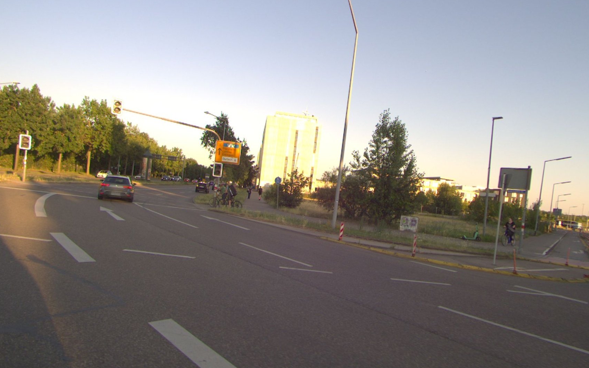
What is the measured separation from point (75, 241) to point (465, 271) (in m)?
10.1

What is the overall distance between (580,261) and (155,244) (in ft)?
67.0

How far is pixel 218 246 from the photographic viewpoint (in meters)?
8.94

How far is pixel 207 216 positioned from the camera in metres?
17.3

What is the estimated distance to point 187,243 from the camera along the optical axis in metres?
8.83

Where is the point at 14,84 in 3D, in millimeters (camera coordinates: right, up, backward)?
(-32460, 11105, -42006)

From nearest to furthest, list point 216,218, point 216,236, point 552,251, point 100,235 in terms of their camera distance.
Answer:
point 100,235 → point 216,236 → point 216,218 → point 552,251

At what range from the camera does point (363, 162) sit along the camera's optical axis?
23.9 metres

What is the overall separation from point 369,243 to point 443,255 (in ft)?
9.55

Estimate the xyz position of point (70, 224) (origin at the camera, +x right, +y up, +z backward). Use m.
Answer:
(-6.16, -1.08, -9.70)

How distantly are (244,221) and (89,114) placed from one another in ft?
201

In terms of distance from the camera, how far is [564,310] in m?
6.39

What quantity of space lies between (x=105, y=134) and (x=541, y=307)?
7069cm

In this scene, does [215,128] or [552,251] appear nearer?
[552,251]

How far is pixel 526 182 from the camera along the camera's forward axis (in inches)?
692

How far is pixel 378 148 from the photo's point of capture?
23351mm

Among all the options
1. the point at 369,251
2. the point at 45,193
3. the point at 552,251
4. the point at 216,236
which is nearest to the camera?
the point at 216,236

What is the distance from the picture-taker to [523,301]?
674 centimetres

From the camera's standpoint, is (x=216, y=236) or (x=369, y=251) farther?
(x=369, y=251)

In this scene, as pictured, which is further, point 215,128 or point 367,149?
point 215,128

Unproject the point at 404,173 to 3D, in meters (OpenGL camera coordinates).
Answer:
(8.09, 0.77, -24.87)

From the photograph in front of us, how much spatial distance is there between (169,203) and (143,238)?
16505 millimetres

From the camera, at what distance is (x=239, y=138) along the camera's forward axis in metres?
48.0
